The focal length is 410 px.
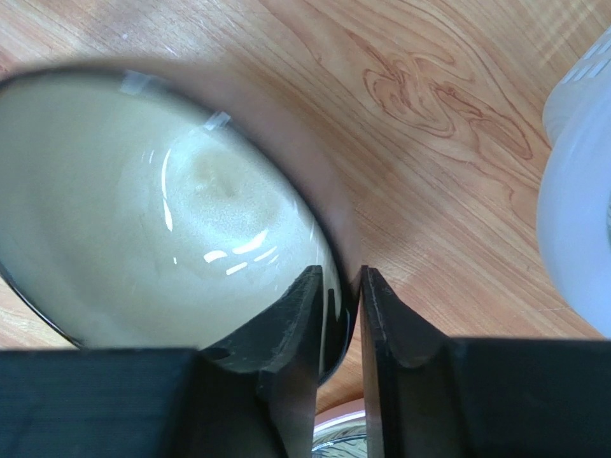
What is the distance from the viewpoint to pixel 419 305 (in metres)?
0.210

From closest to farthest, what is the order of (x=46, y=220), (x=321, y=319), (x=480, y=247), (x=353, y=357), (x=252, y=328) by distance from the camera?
(x=252, y=328) < (x=321, y=319) < (x=46, y=220) < (x=480, y=247) < (x=353, y=357)

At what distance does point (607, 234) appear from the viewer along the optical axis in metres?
0.079

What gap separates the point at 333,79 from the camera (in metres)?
0.169

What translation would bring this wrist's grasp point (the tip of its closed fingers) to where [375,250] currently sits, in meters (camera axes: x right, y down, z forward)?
(0.022, -0.006, 0.050)

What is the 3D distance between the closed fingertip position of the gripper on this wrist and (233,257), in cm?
5.3

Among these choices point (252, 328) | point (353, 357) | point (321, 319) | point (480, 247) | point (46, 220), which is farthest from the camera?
point (353, 357)

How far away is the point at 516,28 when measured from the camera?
0.507 feet

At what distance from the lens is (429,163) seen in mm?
180

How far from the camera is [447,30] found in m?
0.157

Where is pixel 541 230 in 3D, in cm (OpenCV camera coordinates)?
(4.9, 0.0, 8.1)

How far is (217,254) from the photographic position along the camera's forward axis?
7.12 inches

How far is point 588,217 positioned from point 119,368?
3.29 inches

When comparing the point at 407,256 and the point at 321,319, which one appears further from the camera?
the point at 407,256

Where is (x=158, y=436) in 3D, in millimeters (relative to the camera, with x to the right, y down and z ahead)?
(-11, 16, 32)

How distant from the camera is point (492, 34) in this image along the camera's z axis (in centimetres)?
15.6

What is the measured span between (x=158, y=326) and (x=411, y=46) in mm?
158

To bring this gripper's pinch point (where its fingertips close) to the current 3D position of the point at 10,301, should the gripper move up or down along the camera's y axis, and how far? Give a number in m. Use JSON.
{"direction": "down", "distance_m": 0.022}

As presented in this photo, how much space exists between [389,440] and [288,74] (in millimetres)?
145

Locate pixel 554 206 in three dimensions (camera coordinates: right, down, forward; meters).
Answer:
(0.049, -0.004, 0.077)

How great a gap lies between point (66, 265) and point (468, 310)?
18.5 centimetres

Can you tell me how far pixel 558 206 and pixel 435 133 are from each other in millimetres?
105

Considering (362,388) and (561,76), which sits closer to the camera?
(561,76)

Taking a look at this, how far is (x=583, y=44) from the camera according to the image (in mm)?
154

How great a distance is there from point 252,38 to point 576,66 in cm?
12.5

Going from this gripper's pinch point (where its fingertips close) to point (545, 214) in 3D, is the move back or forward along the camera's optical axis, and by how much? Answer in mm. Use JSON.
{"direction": "back", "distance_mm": 70}

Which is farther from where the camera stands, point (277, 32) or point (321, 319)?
point (277, 32)
